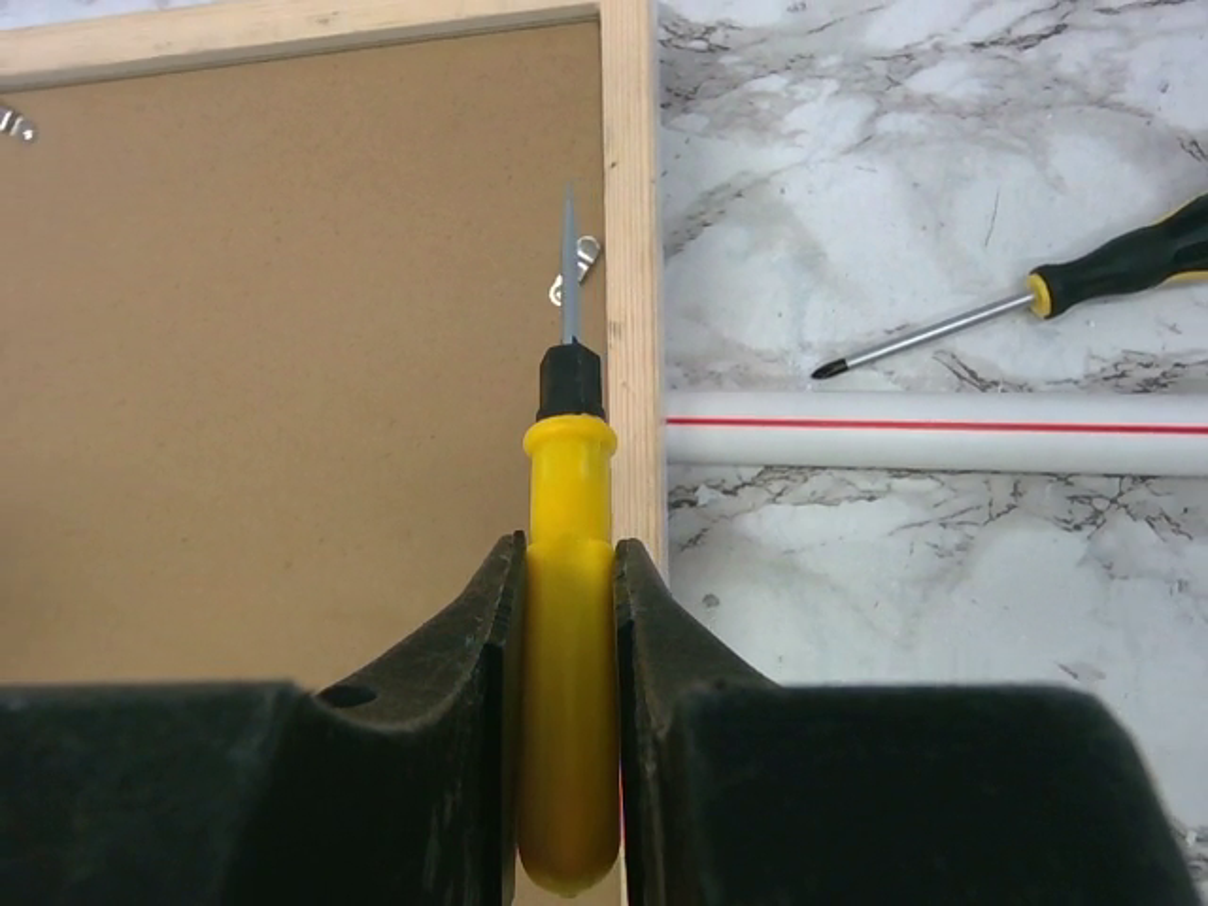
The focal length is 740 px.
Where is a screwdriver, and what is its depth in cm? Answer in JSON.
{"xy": [569, 806], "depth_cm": 10.4}
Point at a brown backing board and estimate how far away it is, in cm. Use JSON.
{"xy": [278, 319], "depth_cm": 24.6}
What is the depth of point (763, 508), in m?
0.261
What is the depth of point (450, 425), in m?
0.239
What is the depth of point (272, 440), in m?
0.250
